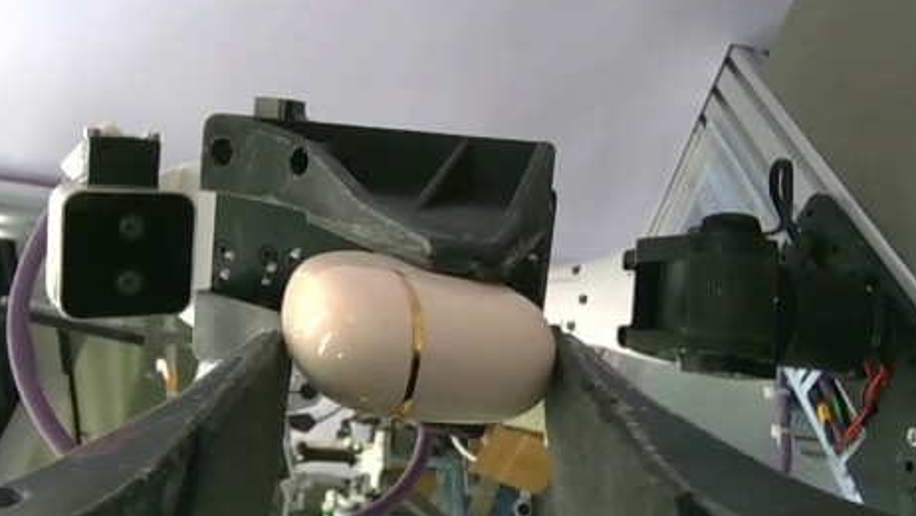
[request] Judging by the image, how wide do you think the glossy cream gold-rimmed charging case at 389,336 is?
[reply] 0.9 inches
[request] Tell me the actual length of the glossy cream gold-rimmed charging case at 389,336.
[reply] 1.8 inches
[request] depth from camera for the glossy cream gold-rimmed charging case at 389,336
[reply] 4.6 inches
